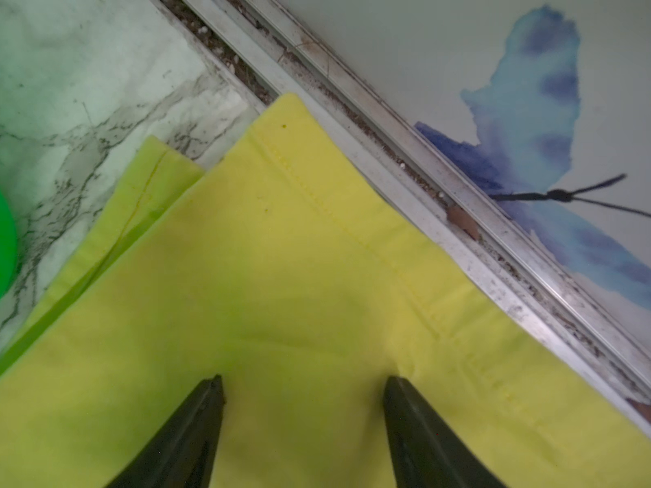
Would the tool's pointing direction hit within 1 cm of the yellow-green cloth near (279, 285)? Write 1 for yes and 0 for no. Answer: 0
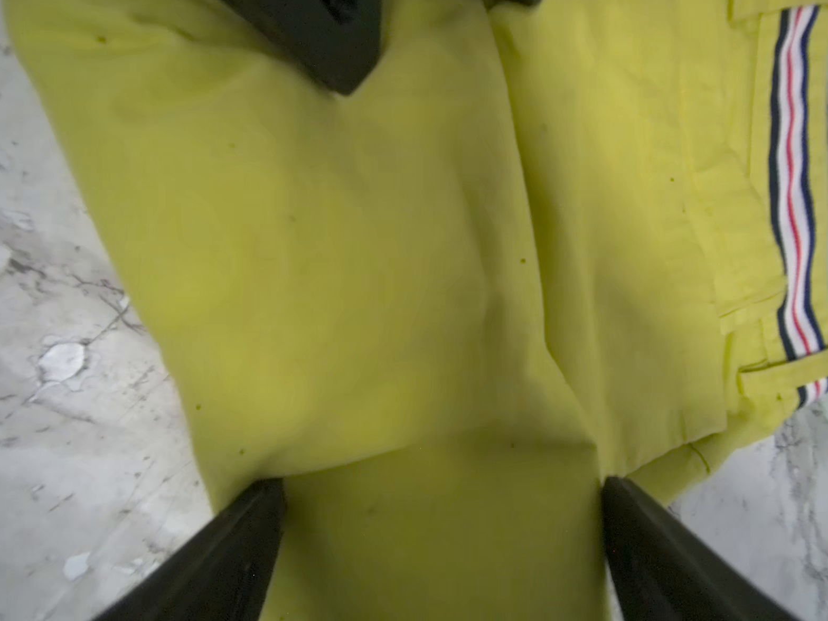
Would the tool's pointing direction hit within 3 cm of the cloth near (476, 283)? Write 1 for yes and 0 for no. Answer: 0
